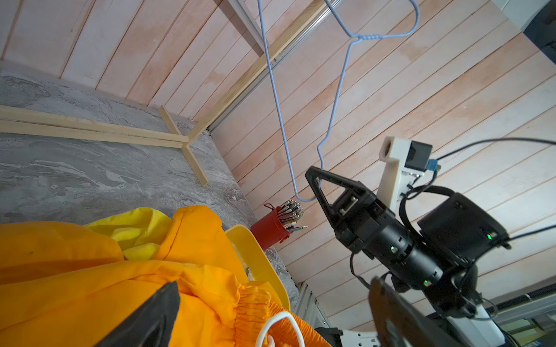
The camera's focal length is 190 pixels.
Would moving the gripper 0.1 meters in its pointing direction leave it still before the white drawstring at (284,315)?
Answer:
No
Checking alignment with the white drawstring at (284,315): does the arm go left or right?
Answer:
To grasp the white drawstring at (284,315), the jaws have to slide right.
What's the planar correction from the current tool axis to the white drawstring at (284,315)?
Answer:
To line the gripper up with the white drawstring at (284,315) in its own frame, it should move 0.012 meters to the right and 0.118 meters down.
